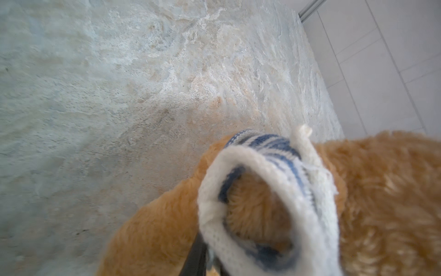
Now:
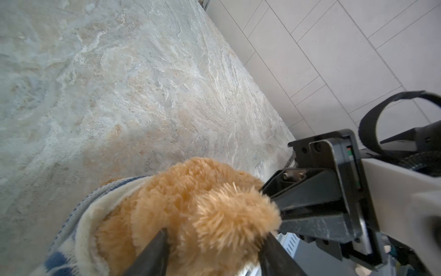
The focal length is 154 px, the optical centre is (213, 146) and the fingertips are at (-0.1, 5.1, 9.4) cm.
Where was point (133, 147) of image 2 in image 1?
[227, 125]
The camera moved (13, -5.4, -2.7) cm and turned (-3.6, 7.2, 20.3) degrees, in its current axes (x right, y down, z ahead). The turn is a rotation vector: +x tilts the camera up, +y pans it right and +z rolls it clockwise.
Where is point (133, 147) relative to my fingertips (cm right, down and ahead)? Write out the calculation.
In image 1: (227, 125)
Lens distortion: small
With the camera's turn undone = (227, 125) rotated by (3.6, -7.2, -20.3) degrees = (198, 115)
Disparity in x = 198 − 133 = 65 px
Pixels from centre = 198 − 213 = -15 px
Depth = (focal length × move right − pixels from centre × move ahead) / disparity = (154 × 13 − (-15) × (-2.7)) / 65 = (2002 − 40.5) / 65 = 1961.5 / 65 = 30.2 cm
Right of the camera ≈ -15.5 cm
Down from the camera ≈ 0.0 cm
Offset = (right, down, depth) − fingertips = (-15.5, 0.0, 30.2) − (-0.1, 5.1, 9.4) = (-15.4, -5.1, 20.8) cm
Is that point where the fingertips would close? no
